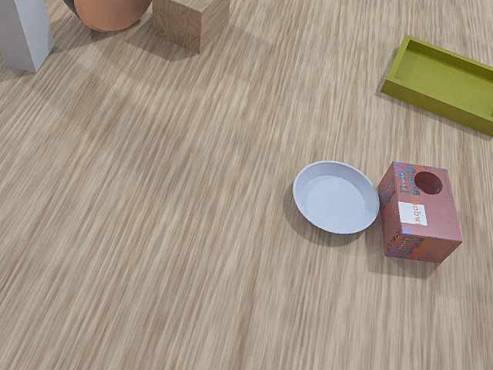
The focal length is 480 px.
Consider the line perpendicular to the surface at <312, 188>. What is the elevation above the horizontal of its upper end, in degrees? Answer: 90
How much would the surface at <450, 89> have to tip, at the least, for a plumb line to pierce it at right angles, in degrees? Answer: 0
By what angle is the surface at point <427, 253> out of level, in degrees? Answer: 90
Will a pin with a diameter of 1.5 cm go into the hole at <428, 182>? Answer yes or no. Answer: Yes
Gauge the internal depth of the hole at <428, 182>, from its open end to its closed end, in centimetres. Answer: 1.3
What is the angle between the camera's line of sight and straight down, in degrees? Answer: 36
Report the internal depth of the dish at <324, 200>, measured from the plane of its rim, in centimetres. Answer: 0.9
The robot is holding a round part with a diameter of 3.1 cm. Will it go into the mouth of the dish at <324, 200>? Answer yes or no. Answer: Yes
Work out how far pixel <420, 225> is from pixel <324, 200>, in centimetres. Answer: 7.3
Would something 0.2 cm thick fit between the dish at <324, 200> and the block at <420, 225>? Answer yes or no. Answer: Yes
